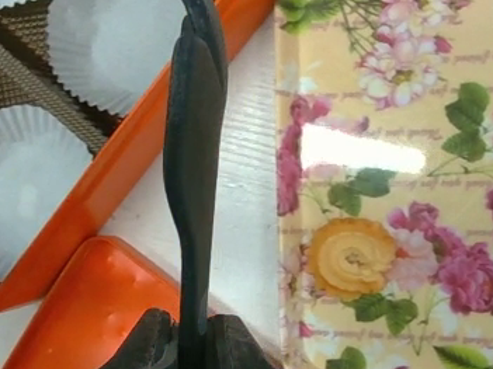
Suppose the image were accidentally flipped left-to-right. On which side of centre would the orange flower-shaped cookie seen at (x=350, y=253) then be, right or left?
left
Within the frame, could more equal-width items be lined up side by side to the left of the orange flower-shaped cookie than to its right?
yes
